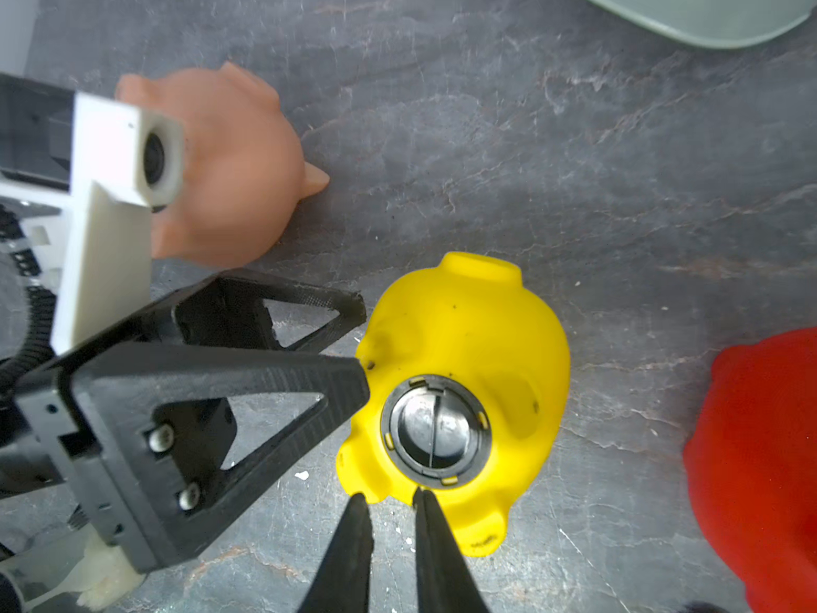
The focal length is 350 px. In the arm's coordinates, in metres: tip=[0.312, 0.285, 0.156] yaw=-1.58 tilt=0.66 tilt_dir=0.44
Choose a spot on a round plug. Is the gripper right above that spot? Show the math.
Round plug: pixel (435, 427)
Going straight down, the gripper lands at: (435, 453)
Gap right in the image: about 0.000 m
Gap up in the image: about 0.010 m
Image right, in the arm's axes = (cos(yaw), sin(yaw)) = (cos(-1.58), sin(-1.58)) = (-0.009, -1.000)
Image up, in the arm's axes = (-sin(yaw), cos(yaw)) = (1.000, -0.009)
Move = gap right * image right + gap up * image up = 0.000 * (-0.009, -1.000) + 0.010 * (1.000, -0.009) = (0.010, 0.000) m
New position = tip + move = (0.312, 0.285) + (0.010, 0.000) = (0.322, 0.285) m
Distance to move = sqrt(0.010^2 + 0.000^2) = 0.010 m
Lined up (within 0.02 m)? 0.010 < 0.02, so yes
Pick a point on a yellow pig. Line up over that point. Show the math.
Yellow pig: pixel (465, 376)
Going straight down, the gripper lands at: (435, 453)
Gap right in the image: about 0.014 m
Gap up in the image: about 0.031 m
Image right, in the arm's axes = (cos(yaw), sin(yaw)) = (cos(-1.58), sin(-1.58)) = (-0.009, -1.000)
Image up, in the arm's axes = (-sin(yaw), cos(yaw)) = (1.000, -0.009)
Move = gap right * image right + gap up * image up = 0.014 * (-0.009, -1.000) + 0.031 * (1.000, -0.009) = (0.031, -0.014) m
New position = tip + move = (0.312, 0.285) + (0.031, -0.014) = (0.343, 0.271) m
Distance to move = sqrt(0.031^2 + (-0.014)^2) = 0.034 m
Lined up already (within 0.02 m)? 0.034 >= 0.02, so no
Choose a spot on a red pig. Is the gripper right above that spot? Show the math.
Red pig: pixel (797, 473)
Going straight down, the gripper lands at: (435, 453)
Gap right in the image: about 0.121 m
Gap up in the image: about 0.003 m
Image right, in the arm's axes = (cos(yaw), sin(yaw)) = (cos(-1.58), sin(-1.58)) = (-0.009, -1.000)
Image up, in the arm's axes = (-sin(yaw), cos(yaw)) = (1.000, -0.009)
Move = gap right * image right + gap up * image up = 0.121 * (-0.009, -1.000) + 0.003 * (1.000, -0.009) = (0.002, -0.121) m
New position = tip + move = (0.312, 0.285) + (0.002, -0.121) = (0.314, 0.164) m
Distance to move = sqrt(0.002^2 + (-0.121)^2) = 0.121 m
Lined up (within 0.02 m)? 0.121 >= 0.02, so no
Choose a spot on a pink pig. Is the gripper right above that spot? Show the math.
Pink pig: pixel (235, 168)
Going straight down, the gripper lands at: (435, 453)
Gap right in the image: about -0.113 m
Gap up in the image: about 0.134 m
Image right, in the arm's axes = (cos(yaw), sin(yaw)) = (cos(-1.58), sin(-1.58)) = (-0.009, -1.000)
Image up, in the arm's axes = (-sin(yaw), cos(yaw)) = (1.000, -0.009)
Move = gap right * image right + gap up * image up = -0.113 * (-0.009, -1.000) + 0.134 * (1.000, -0.009) = (0.135, 0.112) m
New position = tip + move = (0.312, 0.285) + (0.135, 0.112) = (0.447, 0.397) m
Distance to move = sqrt(0.135^2 + 0.112^2) = 0.175 m
Lined up (within 0.02 m)? 0.175 >= 0.02, so no
